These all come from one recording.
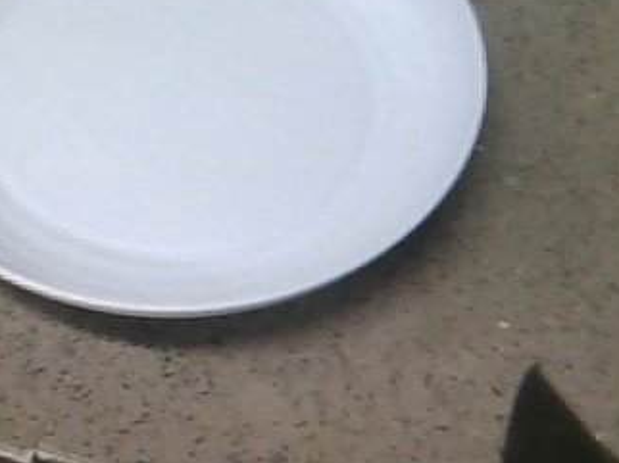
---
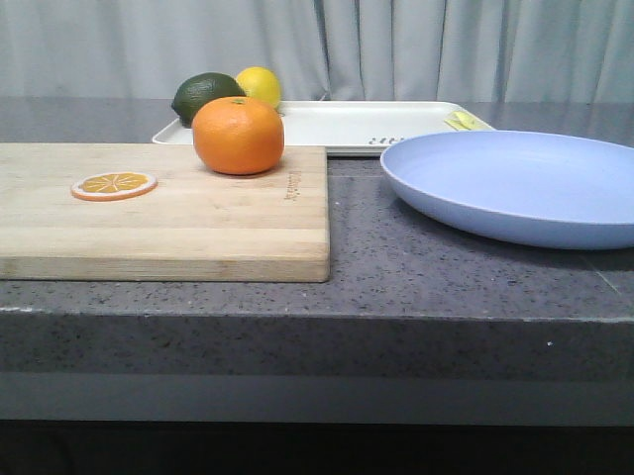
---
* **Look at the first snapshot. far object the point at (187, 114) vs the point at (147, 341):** point at (187, 114)
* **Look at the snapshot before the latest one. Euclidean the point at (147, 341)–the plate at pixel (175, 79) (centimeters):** 11.1
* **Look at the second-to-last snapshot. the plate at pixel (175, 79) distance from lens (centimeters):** 36.7
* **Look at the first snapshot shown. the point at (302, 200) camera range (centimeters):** 34.0
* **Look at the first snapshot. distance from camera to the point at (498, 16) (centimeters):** 40.9
